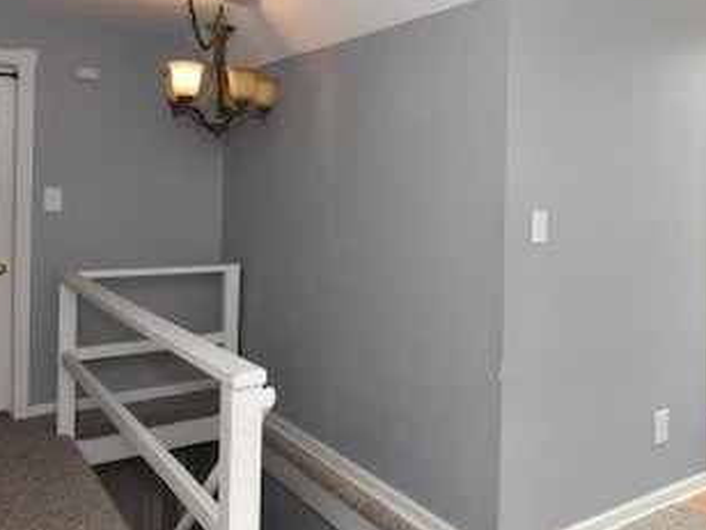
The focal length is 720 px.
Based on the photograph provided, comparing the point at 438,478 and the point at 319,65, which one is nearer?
the point at 438,478

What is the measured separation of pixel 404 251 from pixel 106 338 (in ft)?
7.28

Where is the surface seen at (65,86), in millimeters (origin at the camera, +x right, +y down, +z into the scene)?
(-1586, -1012, 4157)

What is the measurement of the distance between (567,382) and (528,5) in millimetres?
1342

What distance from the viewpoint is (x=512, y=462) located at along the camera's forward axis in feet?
8.14

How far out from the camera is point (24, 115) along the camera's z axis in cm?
405

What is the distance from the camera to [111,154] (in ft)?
14.2

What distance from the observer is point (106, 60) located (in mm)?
4246

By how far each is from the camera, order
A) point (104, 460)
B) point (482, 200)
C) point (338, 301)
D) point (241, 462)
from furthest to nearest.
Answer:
point (104, 460) → point (338, 301) → point (482, 200) → point (241, 462)

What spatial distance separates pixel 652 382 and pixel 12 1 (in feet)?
11.6

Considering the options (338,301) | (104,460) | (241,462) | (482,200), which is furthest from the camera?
(104,460)

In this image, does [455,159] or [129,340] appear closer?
[455,159]

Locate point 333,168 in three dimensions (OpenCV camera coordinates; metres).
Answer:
(-0.08, -0.45, 3.35)

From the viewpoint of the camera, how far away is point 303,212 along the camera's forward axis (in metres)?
3.64

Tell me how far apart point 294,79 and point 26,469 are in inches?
84.4

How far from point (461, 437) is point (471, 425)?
0.07 m

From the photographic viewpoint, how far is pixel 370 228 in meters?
3.09

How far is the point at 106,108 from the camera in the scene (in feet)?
14.0

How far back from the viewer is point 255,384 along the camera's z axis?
5.97 feet

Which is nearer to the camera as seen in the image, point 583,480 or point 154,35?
point 583,480

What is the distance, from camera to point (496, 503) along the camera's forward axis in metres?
2.47

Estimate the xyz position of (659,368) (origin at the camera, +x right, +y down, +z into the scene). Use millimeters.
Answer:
(1248, 416, 2871)

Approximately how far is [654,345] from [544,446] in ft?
2.25
